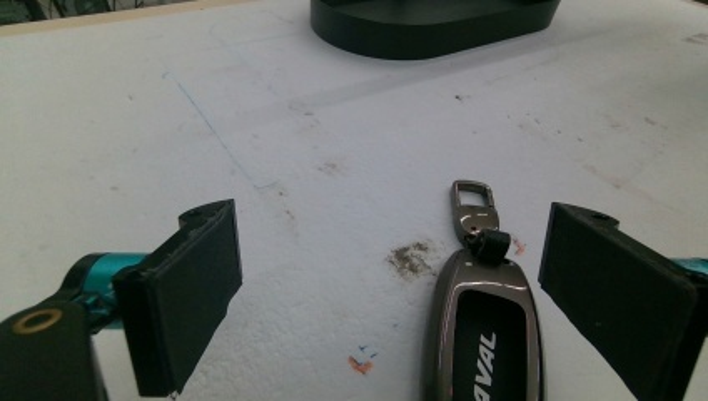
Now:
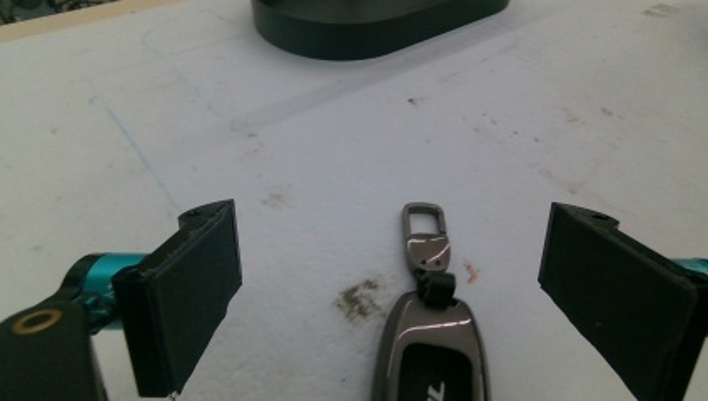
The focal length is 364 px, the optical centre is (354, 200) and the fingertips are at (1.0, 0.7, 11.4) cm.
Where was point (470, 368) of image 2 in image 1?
[524, 317]
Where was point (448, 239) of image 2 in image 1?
[496, 213]
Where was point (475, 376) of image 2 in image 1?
[528, 326]
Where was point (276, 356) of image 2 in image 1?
[331, 298]
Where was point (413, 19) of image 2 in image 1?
[461, 26]
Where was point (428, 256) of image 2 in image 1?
[478, 224]
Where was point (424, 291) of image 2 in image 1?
[479, 246]
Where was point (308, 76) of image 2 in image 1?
[360, 69]
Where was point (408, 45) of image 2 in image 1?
[454, 52]
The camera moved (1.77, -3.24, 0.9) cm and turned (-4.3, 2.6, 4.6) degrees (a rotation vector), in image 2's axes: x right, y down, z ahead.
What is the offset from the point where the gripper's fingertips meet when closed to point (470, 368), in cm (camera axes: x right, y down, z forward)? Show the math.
Match in image 1: (524, 317)
Lens distortion: small
Corrected for the turn = (524, 317) rotated by (4.3, -2.6, -4.6) degrees = (509, 273)
Shift in y = 273 - 368 = -95 px
Pixels from centre = 273 - 200 = 73 px
Depth = (focal length * move down - pixels from centre * move ahead) / shift = (364 * (-3.24) - 73 * 0.9) / (-95) = (-1179.36 - 65.7) / (-95) = -1245.06 / (-95) = 13.1 cm
Right of the camera = (x - centre x) * depth / focal length = (470 - 354) * 13.1 / 364 = 4.2 cm
Down from the camera = (y - centre y) * depth / focal length = (368 - 200) * 13.1 / 364 = 6.0 cm
Offset = (right, down, depth) - fingertips = (4.2, 6.0, 13.1) - (1.0, 0.7, 11.4) = (3.2, 5.3, 1.7) cm
Is that point where the fingertips would close? no
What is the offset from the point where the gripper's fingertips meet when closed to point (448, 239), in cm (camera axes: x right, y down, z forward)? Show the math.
Match in image 1: (496, 213)
Lens distortion: small
Corrected for the turn = (496, 213) rotated by (4.3, -2.6, -4.6) degrees = (477, 175)
Shift in y = 175 - 239 = -64 px
Pixels from centre = 175 - 200 = -25 px
Depth = (focal length * move down - pixels from centre * move ahead) / shift = (364 * (-3.24) - (-25) * 0.9) / (-64) = (-1179.36 - (-22.5)) / (-64) = -1156.86 / (-64) = 18.1 cm
Right of the camera = (x - centre x) * depth / focal length = (448 - 354) * 18.1 / 364 = 4.7 cm
Down from the camera = (y - centre y) * depth / focal length = (239 - 200) * 18.1 / 364 = 1.9 cm
Offset = (right, down, depth) - fingertips = (4.7, 1.9, 18.1) - (1.0, 0.7, 11.4) = (3.7, 1.2, 6.7) cm
Is that point where the fingertips would close? no
